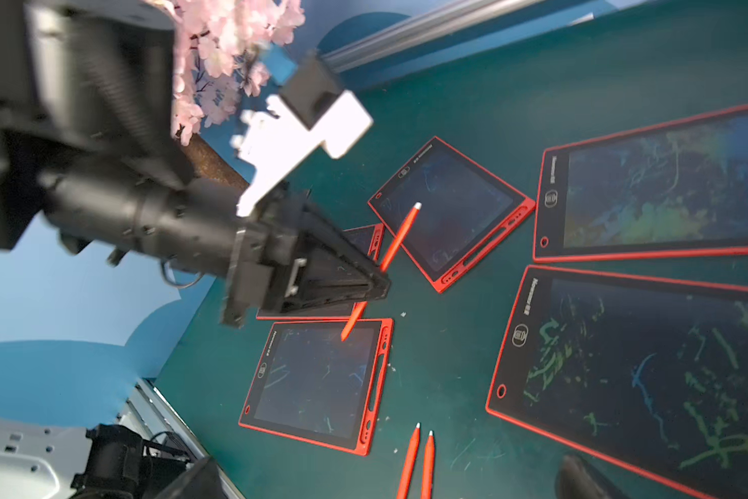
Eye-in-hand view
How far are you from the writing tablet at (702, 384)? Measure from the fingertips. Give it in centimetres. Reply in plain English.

The straight-line distance between the gripper tips and the writing tablet at (702, 384) is 27.5 cm.

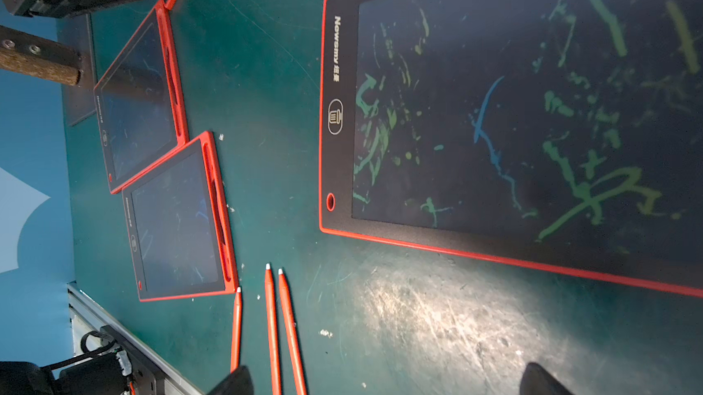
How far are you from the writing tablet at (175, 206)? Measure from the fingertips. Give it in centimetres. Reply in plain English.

The straight-line distance between the gripper tips and the writing tablet at (175, 206) is 31.7 cm.

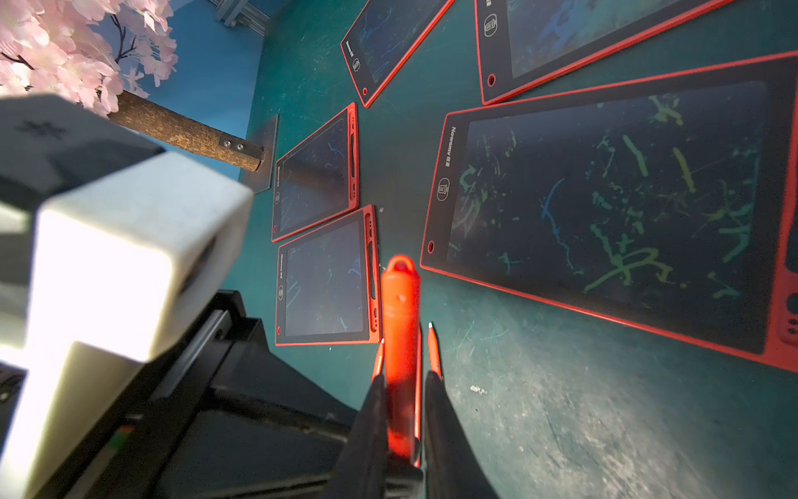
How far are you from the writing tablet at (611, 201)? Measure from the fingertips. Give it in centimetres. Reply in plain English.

The straight-line distance between the gripper tips and the writing tablet at (611, 201) is 17.6 cm.

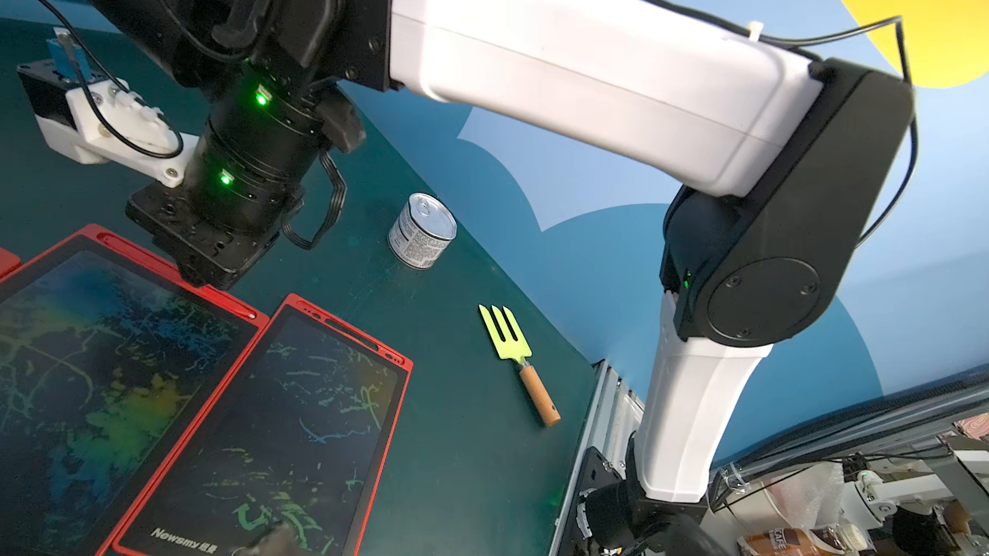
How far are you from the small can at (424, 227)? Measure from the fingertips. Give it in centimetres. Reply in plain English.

The straight-line distance between the gripper tips and the small can at (424, 227) is 39.2 cm.

